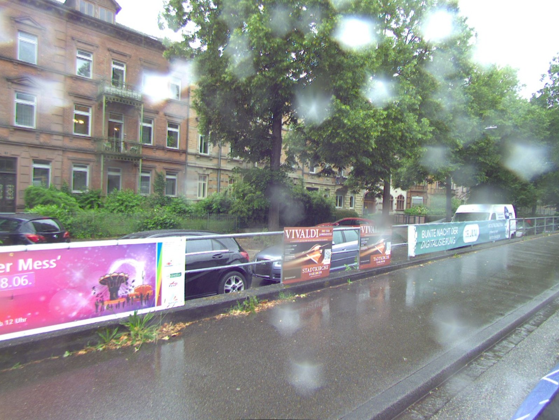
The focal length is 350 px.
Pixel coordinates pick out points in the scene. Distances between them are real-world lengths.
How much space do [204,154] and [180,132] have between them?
2516 millimetres

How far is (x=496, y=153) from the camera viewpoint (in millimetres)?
29743

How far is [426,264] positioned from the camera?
7980 millimetres

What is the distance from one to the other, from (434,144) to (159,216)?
16811 mm

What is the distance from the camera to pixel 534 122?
29.4 meters

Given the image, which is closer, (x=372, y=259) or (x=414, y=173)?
(x=372, y=259)

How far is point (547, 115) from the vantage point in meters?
28.0

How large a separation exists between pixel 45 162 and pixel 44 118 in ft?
8.67

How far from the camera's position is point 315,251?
5.77m

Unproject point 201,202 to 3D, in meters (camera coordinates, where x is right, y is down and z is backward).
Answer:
(-5.33, -0.46, -23.65)

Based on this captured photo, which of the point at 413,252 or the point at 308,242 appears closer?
the point at 308,242

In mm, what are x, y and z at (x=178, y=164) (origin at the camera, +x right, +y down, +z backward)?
(-7899, -3398, -26851)

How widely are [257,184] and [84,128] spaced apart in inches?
741

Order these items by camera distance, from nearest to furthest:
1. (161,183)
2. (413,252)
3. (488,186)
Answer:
1. (413,252)
2. (161,183)
3. (488,186)

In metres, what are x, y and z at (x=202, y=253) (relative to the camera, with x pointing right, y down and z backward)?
(-1.44, 0.79, -6.44)

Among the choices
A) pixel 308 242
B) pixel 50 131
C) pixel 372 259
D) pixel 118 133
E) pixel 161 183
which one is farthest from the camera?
pixel 161 183

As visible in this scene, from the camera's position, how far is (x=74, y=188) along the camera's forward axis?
75.0 ft

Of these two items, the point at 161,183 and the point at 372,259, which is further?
the point at 161,183

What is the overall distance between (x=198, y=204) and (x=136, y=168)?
507 centimetres

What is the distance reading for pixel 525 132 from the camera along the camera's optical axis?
28.4 metres

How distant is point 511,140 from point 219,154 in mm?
25355

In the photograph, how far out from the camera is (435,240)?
888cm

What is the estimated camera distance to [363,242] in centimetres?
667
